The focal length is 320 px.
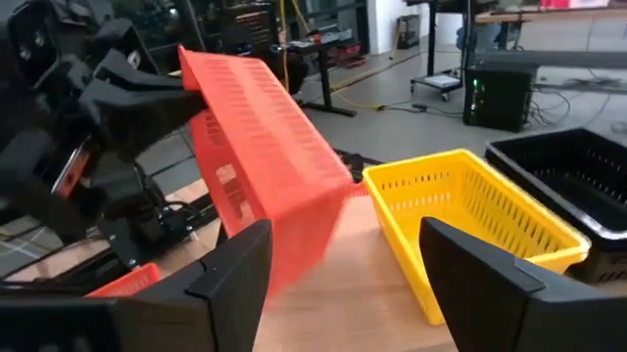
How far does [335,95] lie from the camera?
4.337 m

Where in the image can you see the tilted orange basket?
[261,160]

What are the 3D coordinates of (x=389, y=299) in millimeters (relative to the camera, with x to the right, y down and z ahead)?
(59, 105, 268)

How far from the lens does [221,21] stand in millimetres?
2462

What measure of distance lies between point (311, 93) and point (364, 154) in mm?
1828

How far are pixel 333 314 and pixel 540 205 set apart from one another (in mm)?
184

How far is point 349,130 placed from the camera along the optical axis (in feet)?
10.629

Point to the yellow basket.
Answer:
[470,220]

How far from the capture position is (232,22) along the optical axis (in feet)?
8.198

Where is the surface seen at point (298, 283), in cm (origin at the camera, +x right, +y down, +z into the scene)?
(-2.1, 10.1, 29.8)

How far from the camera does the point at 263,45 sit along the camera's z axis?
266.3 centimetres

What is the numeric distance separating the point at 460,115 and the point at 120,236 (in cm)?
320.8

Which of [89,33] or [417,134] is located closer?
[89,33]

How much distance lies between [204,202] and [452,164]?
1.769 ft

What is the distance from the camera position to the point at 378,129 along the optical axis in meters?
3.156

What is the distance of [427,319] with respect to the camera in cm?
24.3

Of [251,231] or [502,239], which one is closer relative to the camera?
[251,231]

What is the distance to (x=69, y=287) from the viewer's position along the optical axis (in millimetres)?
508

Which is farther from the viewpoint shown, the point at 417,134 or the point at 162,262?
the point at 417,134
